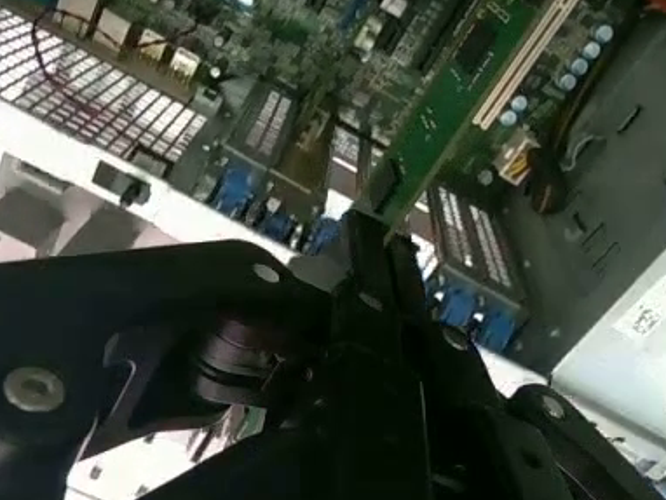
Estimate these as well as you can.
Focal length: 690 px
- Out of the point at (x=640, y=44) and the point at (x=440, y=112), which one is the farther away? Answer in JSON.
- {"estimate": "point at (x=640, y=44)"}
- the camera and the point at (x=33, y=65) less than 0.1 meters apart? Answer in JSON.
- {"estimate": false}
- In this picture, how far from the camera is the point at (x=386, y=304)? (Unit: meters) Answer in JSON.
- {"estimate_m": 0.131}
